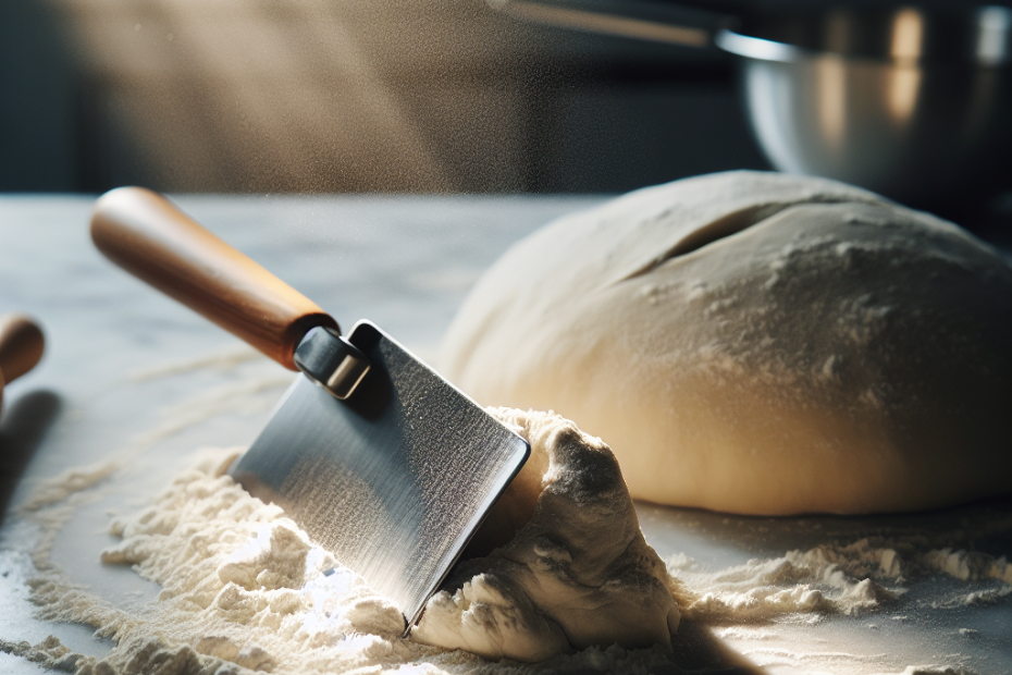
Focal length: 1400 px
[INFO] nearer to lens (the spot at (13, 468) / the dough scraper near (333, 413)): the dough scraper near (333, 413)
[INFO] the wooden handle near (202, 272) camera depth: 24.0 in
[INFO] the torn piece of dough near (559, 563) camera distance: 19.5 in
